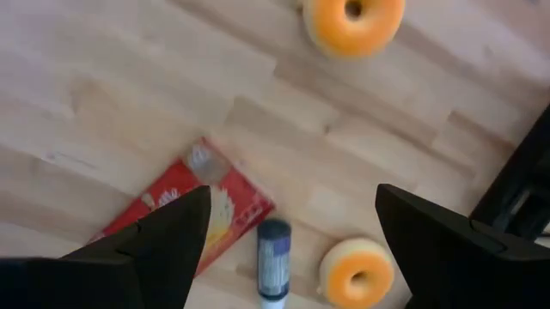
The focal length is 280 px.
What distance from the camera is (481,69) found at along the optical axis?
278mm

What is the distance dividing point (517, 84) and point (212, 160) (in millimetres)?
323

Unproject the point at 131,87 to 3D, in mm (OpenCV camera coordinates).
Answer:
(-128, -57, 248)

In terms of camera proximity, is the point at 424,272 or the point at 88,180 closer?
the point at 424,272

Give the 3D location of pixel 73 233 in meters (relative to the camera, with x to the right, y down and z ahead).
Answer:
(-0.203, 0.084, 0.278)

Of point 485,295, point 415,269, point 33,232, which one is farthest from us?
point 33,232

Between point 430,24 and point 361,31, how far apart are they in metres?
0.085

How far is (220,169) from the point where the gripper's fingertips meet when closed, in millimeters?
167

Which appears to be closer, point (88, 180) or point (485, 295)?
point (485, 295)

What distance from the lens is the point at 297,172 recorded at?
0.288 meters

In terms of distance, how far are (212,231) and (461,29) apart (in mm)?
314

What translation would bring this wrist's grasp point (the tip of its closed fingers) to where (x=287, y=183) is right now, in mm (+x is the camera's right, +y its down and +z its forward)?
(4, 14, 181)

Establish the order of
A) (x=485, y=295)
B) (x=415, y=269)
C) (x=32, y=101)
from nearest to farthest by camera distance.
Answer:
(x=485, y=295) < (x=415, y=269) < (x=32, y=101)

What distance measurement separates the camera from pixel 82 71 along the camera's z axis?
0.240 metres

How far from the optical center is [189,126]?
0.264 metres

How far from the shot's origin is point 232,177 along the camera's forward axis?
0.878 ft

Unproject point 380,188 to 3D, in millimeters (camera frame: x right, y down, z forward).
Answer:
(40, 14, 104)

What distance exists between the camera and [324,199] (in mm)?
300

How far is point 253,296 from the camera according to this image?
32.6 cm

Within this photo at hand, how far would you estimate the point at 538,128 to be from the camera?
0.294 metres

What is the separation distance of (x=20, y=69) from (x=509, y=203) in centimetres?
50.0

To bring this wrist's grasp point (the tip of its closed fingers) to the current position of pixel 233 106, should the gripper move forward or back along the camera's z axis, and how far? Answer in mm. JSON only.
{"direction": "forward", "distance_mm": 154}

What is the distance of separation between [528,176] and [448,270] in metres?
0.324

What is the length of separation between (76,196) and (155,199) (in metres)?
0.080

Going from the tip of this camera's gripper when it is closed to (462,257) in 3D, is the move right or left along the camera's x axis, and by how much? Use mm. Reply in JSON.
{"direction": "right", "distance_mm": 34}

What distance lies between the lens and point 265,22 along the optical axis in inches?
9.70

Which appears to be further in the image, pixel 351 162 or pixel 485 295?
pixel 351 162
